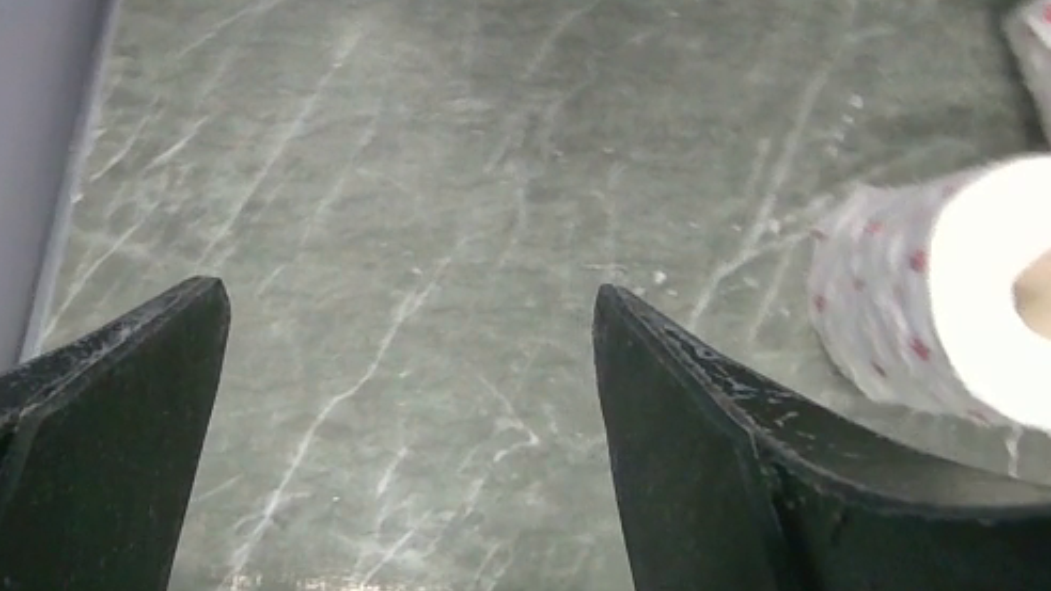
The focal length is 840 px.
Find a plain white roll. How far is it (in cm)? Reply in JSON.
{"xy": [968, 291], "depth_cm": 32.1}
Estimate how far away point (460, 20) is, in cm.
45.4
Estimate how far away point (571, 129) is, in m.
0.45
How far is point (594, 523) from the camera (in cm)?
41.9
